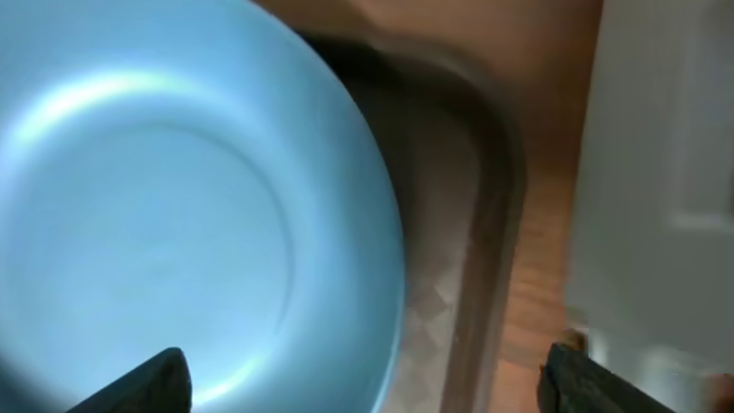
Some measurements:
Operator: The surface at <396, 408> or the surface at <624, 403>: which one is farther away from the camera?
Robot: surface at <396, 408>
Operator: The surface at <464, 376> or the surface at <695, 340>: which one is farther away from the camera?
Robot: surface at <464, 376>
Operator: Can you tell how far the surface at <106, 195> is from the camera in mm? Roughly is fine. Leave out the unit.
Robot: 194
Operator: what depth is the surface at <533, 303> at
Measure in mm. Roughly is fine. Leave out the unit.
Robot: 189
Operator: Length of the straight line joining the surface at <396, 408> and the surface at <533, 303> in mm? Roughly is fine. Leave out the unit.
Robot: 71
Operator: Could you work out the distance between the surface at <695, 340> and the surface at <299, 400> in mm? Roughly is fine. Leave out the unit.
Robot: 128
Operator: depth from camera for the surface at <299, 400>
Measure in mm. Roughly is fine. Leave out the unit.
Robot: 170
